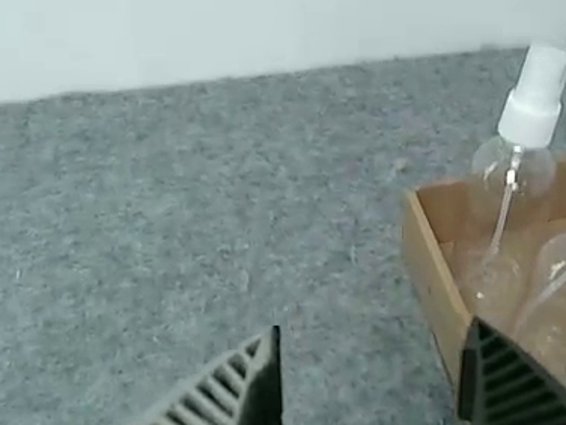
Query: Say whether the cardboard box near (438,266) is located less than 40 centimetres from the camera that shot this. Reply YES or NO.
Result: YES
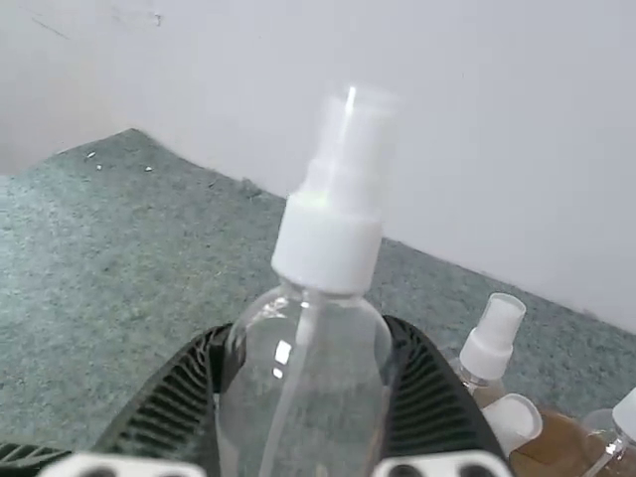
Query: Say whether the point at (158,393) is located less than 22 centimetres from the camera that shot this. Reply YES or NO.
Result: YES
